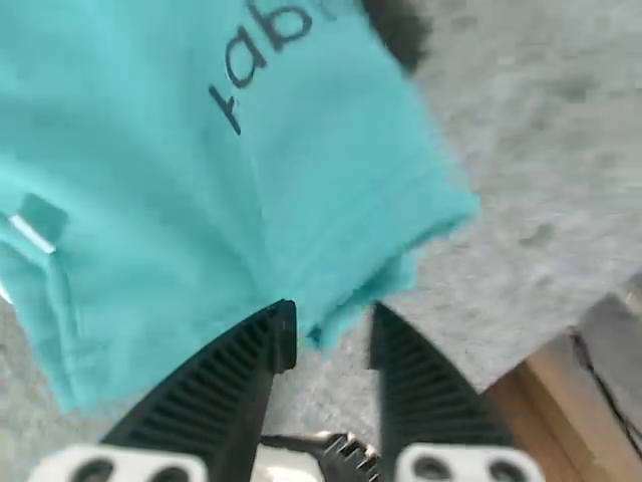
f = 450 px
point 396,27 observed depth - 8.0 inches
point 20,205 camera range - 8.8 inches
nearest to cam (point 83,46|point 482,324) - point 83,46
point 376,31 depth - 8.0 inches
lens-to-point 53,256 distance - 9.2 inches
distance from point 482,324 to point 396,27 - 6.2 inches
